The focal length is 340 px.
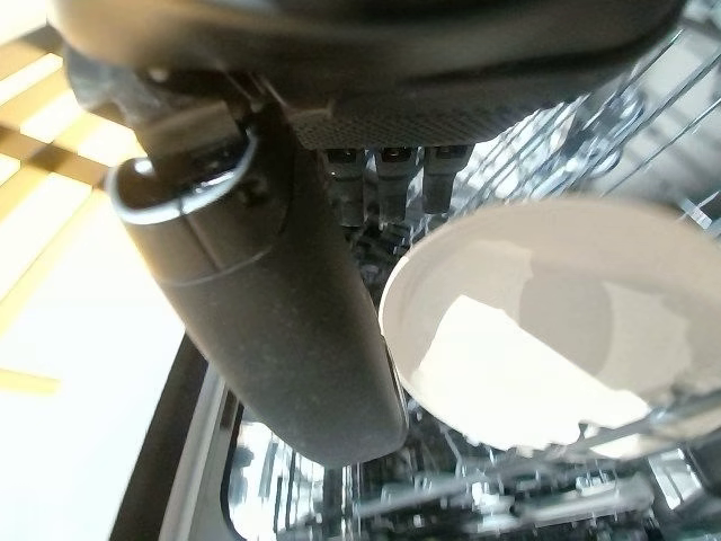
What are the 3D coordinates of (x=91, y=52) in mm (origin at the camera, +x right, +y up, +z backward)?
(-35, 29, -44)

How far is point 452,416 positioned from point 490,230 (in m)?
0.144

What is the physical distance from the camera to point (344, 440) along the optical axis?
8.3cm

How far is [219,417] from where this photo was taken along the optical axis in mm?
203

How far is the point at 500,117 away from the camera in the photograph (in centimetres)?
6.8

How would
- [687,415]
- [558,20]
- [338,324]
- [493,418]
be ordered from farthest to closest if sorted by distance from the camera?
[493,418]
[687,415]
[338,324]
[558,20]

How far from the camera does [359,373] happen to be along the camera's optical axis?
74 mm

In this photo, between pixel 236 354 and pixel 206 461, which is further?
pixel 206 461

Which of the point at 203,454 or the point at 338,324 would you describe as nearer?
the point at 338,324

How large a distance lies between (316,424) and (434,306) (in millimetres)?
193

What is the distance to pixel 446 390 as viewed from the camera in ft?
0.866

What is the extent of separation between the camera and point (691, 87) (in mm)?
249

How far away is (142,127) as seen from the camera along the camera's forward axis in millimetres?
49

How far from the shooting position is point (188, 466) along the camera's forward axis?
0.579ft

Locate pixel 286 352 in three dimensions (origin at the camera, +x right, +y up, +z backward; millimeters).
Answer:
(-14, -14, -64)

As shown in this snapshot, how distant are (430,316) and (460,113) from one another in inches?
8.15

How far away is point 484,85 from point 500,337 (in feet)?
0.709

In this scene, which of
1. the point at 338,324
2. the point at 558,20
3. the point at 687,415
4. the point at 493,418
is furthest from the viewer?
the point at 493,418

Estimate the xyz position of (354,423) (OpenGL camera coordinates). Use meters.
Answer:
(-0.001, -0.034, -0.080)

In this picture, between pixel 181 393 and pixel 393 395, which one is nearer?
pixel 393 395

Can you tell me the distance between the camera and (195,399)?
19.4 cm

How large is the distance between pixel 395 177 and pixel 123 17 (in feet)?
0.348
